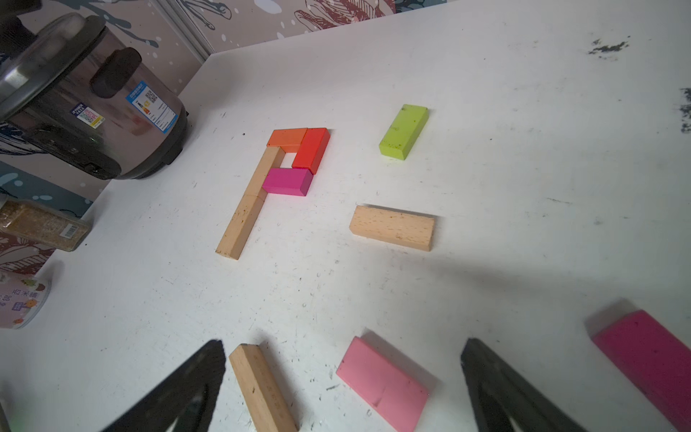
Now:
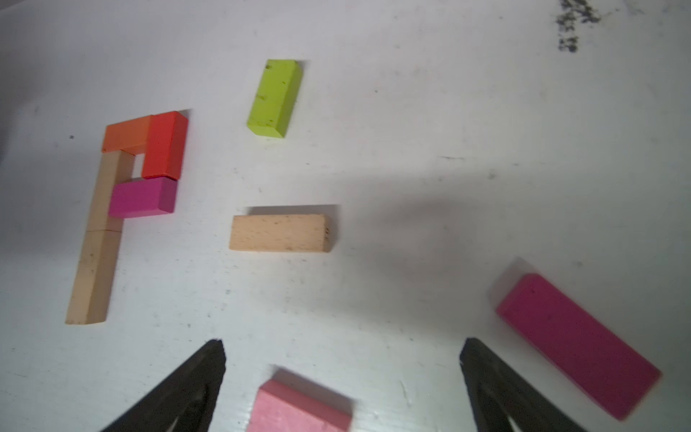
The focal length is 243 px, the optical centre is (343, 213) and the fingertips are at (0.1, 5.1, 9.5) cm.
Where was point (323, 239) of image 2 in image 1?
[430, 237]
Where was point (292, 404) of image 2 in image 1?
[381, 359]
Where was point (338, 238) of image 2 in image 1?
[439, 242]
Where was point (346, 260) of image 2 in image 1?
[444, 260]
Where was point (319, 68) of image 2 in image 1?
[443, 116]
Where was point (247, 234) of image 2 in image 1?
[366, 220]
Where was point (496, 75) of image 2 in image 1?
[610, 143]
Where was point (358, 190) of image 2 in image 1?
[464, 209]
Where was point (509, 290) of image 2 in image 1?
[609, 324]
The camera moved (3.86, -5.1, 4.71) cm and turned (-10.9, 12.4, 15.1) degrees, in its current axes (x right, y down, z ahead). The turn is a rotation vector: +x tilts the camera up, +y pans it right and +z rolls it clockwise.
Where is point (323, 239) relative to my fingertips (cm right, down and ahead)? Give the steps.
Match in image 1: (430, 237)
Lens distortion: small
Corrected for the turn = (430, 237) rotated by (10.9, -12.4, -15.1) degrees = (372, 175)
Disparity in y = 175 - 239 = -64 px
Pixels from centre = 175 - 213 = -38 px
Depth = (focal length · move down - pixels from centre · move ahead) / disparity = (243 · (-5.1) - (-38) · 4.71) / (-64) = (-1239.3 - (-178.98)) / (-64) = -1060.32 / (-64) = 16.6 cm
Right of the camera = (x - centre x) · depth / focal length = (323 - 343) · 16.6 / 243 = -1.4 cm
Down from the camera = (y - centre y) · depth / focal length = (239 - 213) · 16.6 / 243 = 1.8 cm
From the fingertips = (right, down, depth) - fingertips = (-1.4, 1.8, 16.6) - (0.1, 5.1, 9.5) = (-1.5, -3.3, 7.1) cm
Would closing now pinch that exact spot? no
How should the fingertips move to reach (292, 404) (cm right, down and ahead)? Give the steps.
Match in image 1: (381, 359)
Lens distortion: small
Corrected for the turn = (381, 359) rotated by (10.9, -12.4, -15.1) degrees = (355, 293)
Disparity in y = 293 - 404 = -111 px
Pixels from centre = 293 - 213 = 80 px
Depth = (focal length · move down - pixels from centre · move ahead) / disparity = (243 · (-5.1) - 80 · 4.71) / (-111) = (-1239.3 - 376.8) / (-111) = -1616.1 / (-111) = 14.6 cm
Right of the camera ≈ -3.1 cm
Down from the camera ≈ 10.8 cm
From the fingertips = (right, down, depth) - fingertips = (-3.1, 10.8, 14.6) - (0.1, 5.1, 9.5) = (-3.2, 5.7, 5.1) cm
Would closing now pinch that exact spot? no
